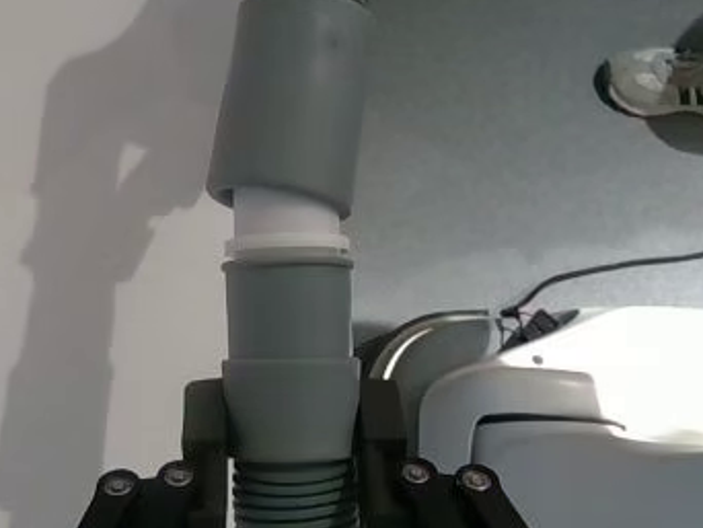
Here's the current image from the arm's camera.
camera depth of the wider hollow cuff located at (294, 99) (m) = 0.168
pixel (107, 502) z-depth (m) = 0.146
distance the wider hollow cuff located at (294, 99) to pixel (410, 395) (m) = 0.765
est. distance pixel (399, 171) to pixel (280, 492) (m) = 1.000
